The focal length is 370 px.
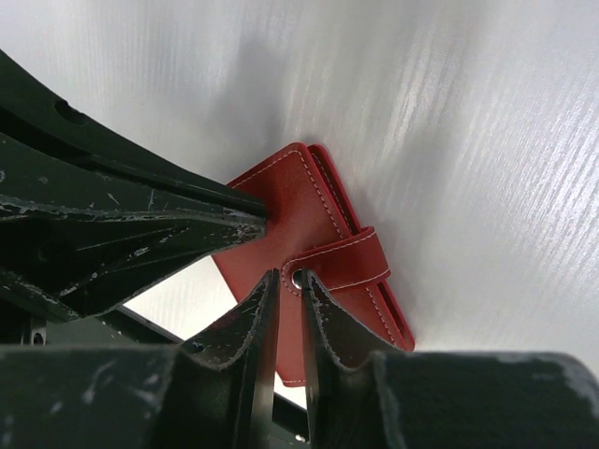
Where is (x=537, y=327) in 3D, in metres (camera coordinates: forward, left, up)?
(0.143, -0.094, -0.039)

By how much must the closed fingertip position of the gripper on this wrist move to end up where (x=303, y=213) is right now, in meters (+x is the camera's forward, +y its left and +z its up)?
(0.006, -0.006, 0.026)

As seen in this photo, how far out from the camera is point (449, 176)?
0.14 metres

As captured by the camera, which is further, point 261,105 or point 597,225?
point 261,105

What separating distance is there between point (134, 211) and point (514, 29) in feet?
0.43

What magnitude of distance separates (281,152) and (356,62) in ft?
0.15

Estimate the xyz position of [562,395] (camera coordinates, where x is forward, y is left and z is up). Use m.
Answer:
(0.031, -0.023, -0.015)

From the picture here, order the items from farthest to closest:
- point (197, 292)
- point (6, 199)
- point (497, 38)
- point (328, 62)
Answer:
1. point (197, 292)
2. point (328, 62)
3. point (497, 38)
4. point (6, 199)

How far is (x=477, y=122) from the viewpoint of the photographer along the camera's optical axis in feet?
0.42

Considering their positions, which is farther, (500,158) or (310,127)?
(310,127)

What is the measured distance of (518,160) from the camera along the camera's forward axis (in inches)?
5.01

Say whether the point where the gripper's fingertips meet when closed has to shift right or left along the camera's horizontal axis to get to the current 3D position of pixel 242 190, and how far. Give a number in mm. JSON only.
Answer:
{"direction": "left", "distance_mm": 22}

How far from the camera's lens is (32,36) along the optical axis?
0.21 metres

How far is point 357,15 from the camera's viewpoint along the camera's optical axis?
5.28 inches

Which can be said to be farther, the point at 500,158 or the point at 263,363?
the point at 500,158

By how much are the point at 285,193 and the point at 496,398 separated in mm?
131

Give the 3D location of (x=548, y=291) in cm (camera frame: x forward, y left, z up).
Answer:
(13.7, -9.4, -2.4)

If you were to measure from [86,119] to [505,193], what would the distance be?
0.14 meters

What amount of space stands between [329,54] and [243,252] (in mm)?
94

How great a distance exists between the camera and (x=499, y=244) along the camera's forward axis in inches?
5.46

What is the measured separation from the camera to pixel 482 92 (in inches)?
4.94

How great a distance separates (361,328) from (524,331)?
0.10m

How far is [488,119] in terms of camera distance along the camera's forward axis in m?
0.13

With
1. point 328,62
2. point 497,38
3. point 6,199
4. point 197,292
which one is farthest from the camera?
point 197,292

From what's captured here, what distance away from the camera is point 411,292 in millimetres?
161

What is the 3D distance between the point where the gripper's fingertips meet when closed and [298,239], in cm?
1.9

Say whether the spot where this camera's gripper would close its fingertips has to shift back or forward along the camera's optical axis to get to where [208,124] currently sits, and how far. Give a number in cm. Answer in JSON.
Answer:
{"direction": "forward", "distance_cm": 2.9}
